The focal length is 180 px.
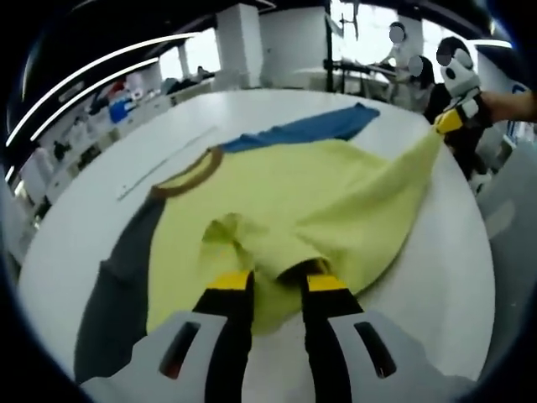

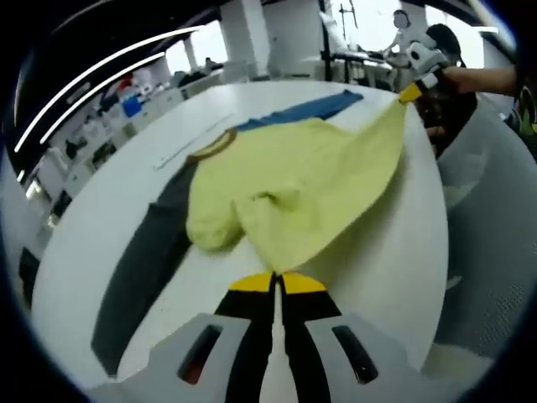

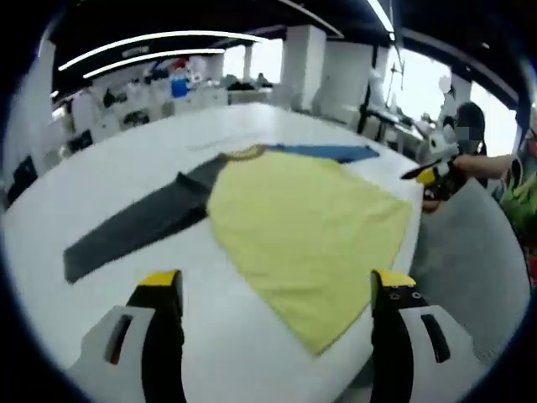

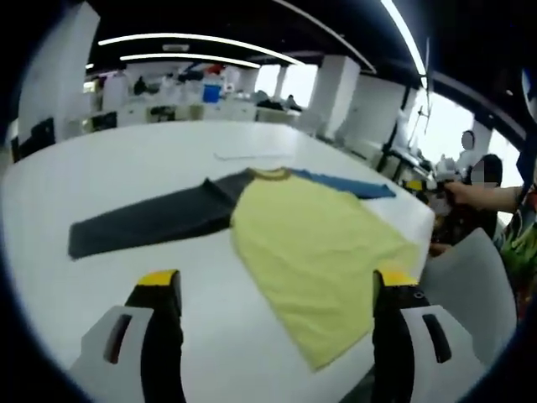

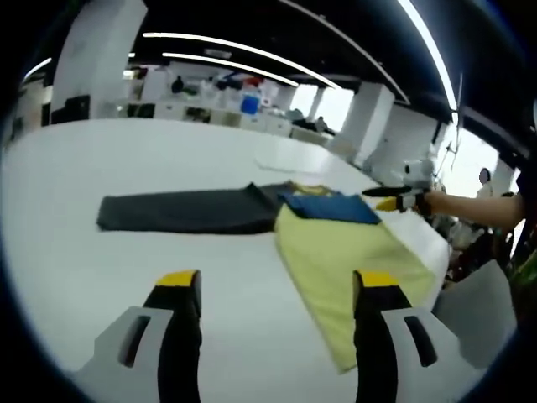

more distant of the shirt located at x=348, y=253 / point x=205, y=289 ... The shirt located at x=348, y=253
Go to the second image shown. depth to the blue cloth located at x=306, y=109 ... 43.5 cm
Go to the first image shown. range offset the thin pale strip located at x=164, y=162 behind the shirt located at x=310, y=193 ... 10.2 cm
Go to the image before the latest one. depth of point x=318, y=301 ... 19.6 cm
